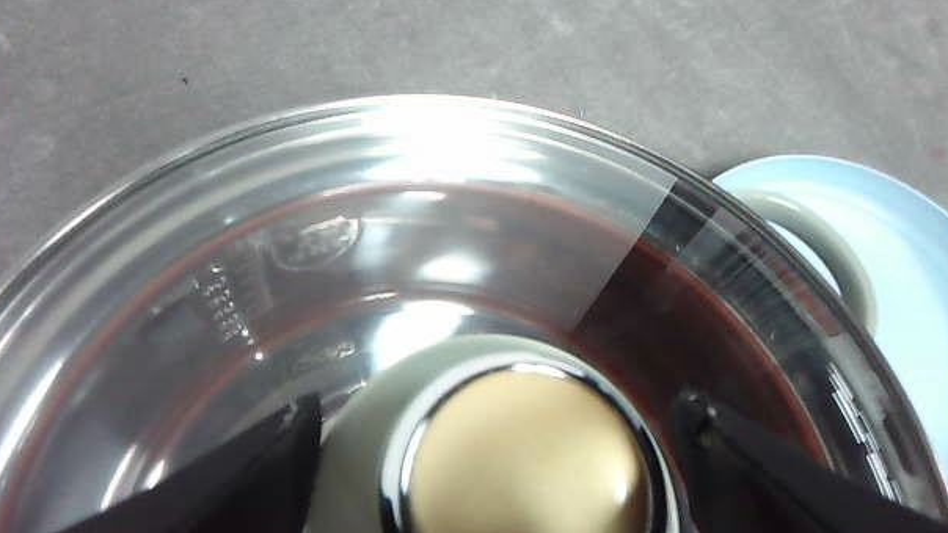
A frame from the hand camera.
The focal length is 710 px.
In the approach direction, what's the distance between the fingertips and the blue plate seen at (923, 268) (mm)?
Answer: 261 mm in the pointing direction.
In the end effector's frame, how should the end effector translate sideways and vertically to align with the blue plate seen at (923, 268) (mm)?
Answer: Shift 238 mm to the right and 68 mm down.
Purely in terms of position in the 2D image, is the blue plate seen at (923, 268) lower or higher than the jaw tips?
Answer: In the 2D image, the blue plate seen at (923, 268) appears higher than the jaw tips.
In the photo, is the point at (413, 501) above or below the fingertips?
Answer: In the photo, the point at (413, 501) is below the fingertips.
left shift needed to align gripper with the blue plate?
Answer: no
